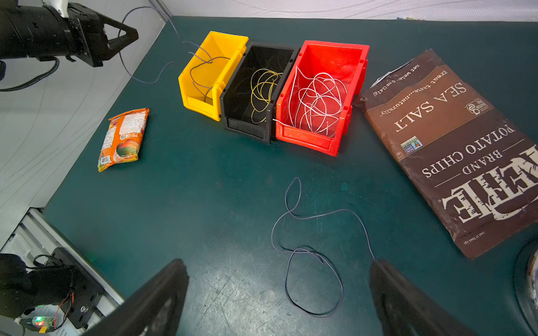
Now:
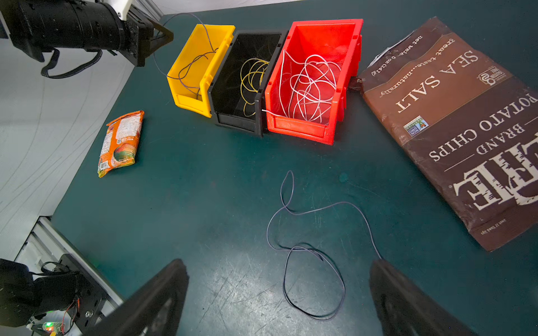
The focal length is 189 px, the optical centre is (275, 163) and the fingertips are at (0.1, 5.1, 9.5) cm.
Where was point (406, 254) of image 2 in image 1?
[399, 259]
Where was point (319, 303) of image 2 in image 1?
[318, 302]
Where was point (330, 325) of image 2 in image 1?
[328, 322]
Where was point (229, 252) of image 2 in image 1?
[233, 252]
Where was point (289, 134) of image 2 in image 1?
[296, 143]
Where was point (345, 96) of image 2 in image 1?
[350, 113]
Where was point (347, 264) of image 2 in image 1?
[346, 267]
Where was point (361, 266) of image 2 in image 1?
[358, 269]
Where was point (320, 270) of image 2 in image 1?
[320, 271]
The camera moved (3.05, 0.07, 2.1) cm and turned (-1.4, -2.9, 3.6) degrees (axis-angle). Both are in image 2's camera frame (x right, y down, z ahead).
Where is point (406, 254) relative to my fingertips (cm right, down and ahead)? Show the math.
Same point in image 1: (399, 259)
Lens distortion: small
With the camera's turn undone = (399, 259) rotated by (1.4, 2.9, -3.6) degrees = (417, 248)
Disparity in x = 417 - 406 = 11 px
Pixels from centre = 417 - 275 = 142 px
Depth = (focal length × move right - pixels from centre × move ahead) / disparity = (189 × 3.05 - 142 × 2.1) / 11 = (576.45 - 298.2) / 11 = 278.25 / 11 = 25.3 cm
Right of the camera ≈ 17.5 cm
Down from the camera ≈ 11.3 cm
Offset = (right, down, depth) - fingertips = (17.5, 11.3, 25.3) - (0.1, 5.1, 9.5) = (17.4, 6.2, 15.8) cm
If I closed now, would that point be between the fingertips? no
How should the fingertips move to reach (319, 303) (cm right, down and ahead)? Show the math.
Same point in image 1: (318, 302)
Lens distortion: small
With the camera's turn undone = (318, 302) rotated by (1.4, 2.9, -3.6) degrees = (336, 294)
Disparity in x = 336 - 319 = 17 px
Pixels from centre = 336 - 275 = 61 px
Depth = (focal length × move right - pixels from centre × move ahead) / disparity = (189 × 3.05 - 61 × 2.1) / 17 = (576.45 - 128.1) / 17 = 448.35 / 17 = 26.4 cm
Right of the camera ≈ 6.1 cm
Down from the camera ≈ 18.3 cm
Offset = (right, down, depth) - fingertips = (6.1, 18.3, 26.4) - (0.1, 5.1, 9.5) = (6.0, 13.2, 16.9) cm
If I closed now, would that point be between the fingertips? no
